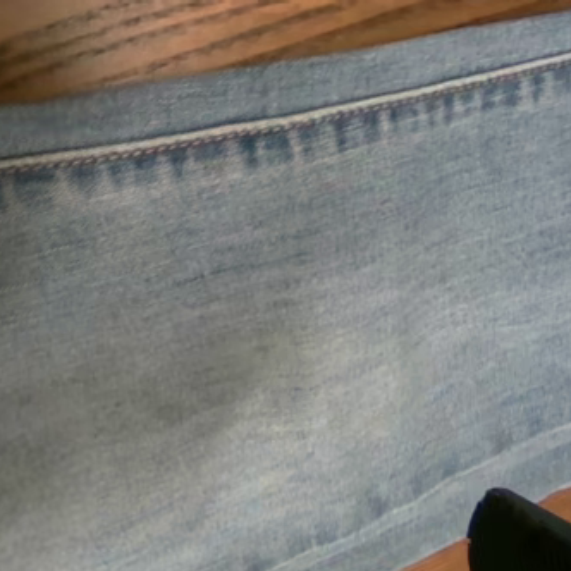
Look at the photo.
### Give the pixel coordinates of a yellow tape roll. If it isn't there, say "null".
null

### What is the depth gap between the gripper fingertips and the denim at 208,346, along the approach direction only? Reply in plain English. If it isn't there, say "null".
Projected onto the approach axis, the distance from the fingertips to the denim at 208,346 comes to 0.077 m.

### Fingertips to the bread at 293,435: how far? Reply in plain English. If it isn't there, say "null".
null

